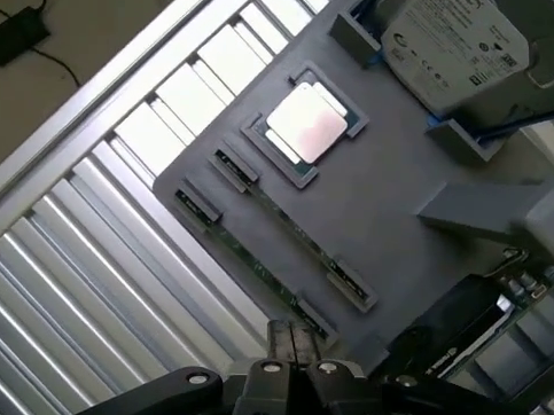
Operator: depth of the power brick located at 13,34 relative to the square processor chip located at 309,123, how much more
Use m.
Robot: 0.855 metres
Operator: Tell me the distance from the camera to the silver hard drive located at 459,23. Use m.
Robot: 0.213 metres
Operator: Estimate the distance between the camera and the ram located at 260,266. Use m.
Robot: 0.304 metres
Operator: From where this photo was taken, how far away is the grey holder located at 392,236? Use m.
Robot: 0.313 metres
